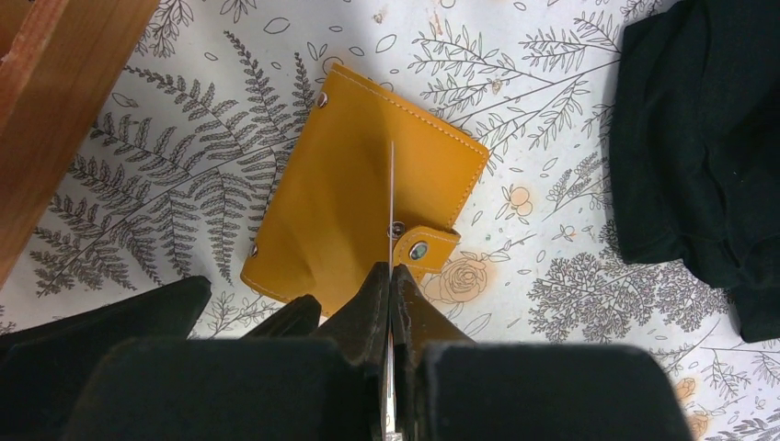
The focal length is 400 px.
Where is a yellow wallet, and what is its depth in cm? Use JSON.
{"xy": [320, 241], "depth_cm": 17.5}
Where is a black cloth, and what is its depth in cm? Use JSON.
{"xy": [694, 137], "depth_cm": 17.7}
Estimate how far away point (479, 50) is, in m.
0.177
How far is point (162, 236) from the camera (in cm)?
17.9
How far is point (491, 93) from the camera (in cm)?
18.4
